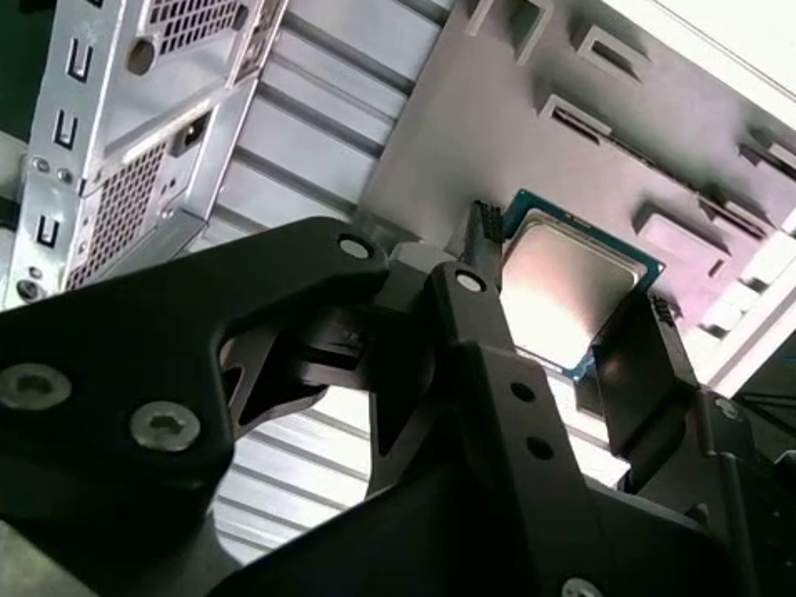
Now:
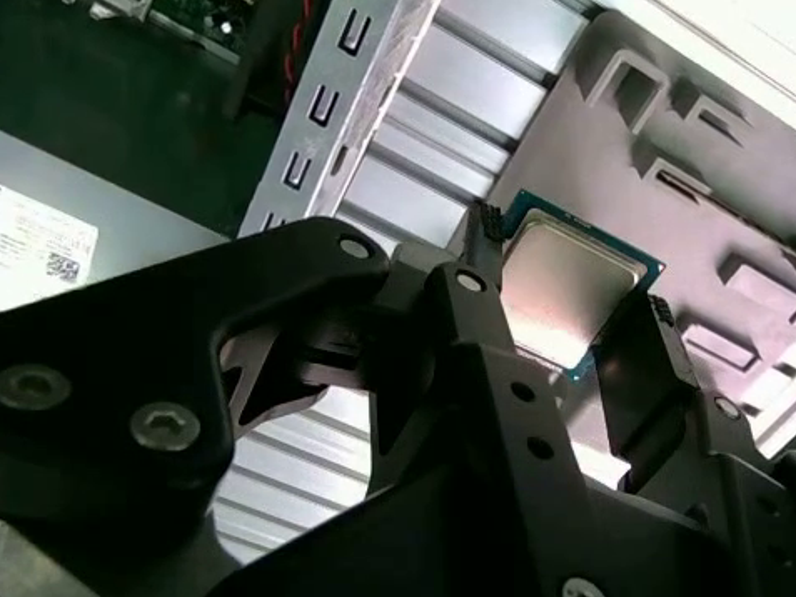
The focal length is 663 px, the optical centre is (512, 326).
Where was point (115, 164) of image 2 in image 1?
out of view
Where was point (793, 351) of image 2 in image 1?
[718, 308]
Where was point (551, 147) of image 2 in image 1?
[449, 89]
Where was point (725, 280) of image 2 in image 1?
[637, 231]
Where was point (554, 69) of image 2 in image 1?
[446, 3]
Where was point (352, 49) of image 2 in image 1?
out of view
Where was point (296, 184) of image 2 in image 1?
[81, 75]
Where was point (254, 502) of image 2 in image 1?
hidden
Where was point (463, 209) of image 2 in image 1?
[366, 159]
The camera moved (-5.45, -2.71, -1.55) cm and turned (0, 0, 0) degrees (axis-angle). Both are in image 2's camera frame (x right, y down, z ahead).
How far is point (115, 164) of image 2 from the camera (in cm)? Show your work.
Same point in image 1: out of view, so can't triangulate
Estimated depth ≈ 30.8 cm
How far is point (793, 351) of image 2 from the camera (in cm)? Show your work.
Same point in image 1: (718, 308)
Lens distortion: small
With the camera's turn undone = (718, 308) rotated by (0, 0, 0) degrees = (718, 308)
Parallax in x = 718 - 793 = -75 px
Pixels from centre = 718 - 512 = 206 px
Depth = (focal length * move right - pixels from centre * move ahead) / parallax = (663 * (-5.45) - 206 * (-1.55)) / (-75) = (-3613.35 - (-319.3)) / (-75) = -3294.05 / (-75) = 43.9 cm
